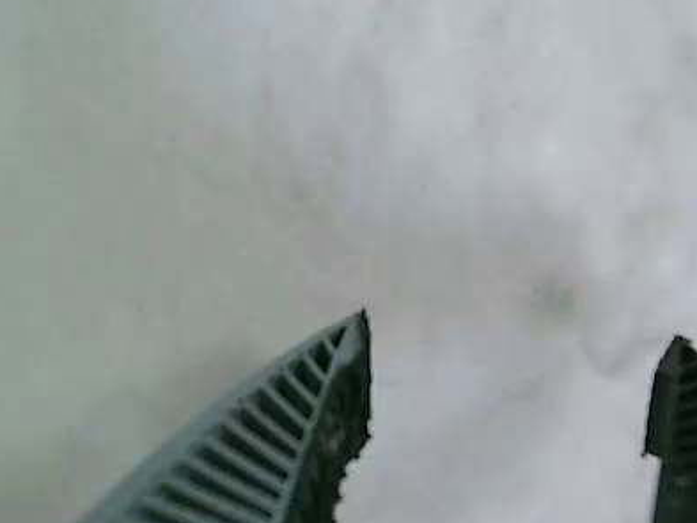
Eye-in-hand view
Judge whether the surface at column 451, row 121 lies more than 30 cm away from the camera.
No.
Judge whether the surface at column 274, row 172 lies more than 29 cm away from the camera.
No.
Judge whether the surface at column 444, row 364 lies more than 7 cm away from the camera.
Yes.
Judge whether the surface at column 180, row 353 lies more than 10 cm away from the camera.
Yes.
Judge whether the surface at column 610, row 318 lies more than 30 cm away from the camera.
No.
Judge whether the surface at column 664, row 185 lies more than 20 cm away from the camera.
No.
